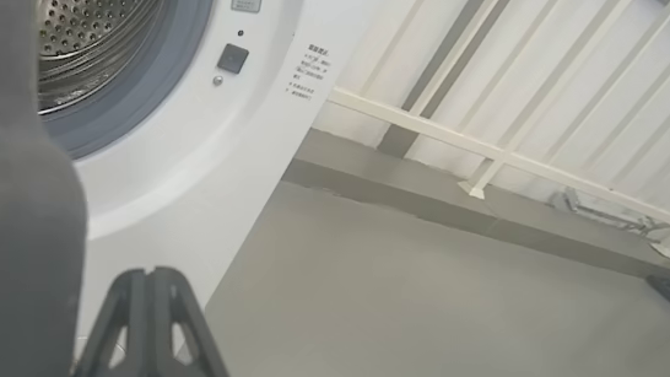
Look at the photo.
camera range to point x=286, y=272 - 45.1in
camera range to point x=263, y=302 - 40.4in
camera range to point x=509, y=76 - 69.1in
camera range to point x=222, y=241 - 22.0in
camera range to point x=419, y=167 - 73.7in
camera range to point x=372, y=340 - 43.8in
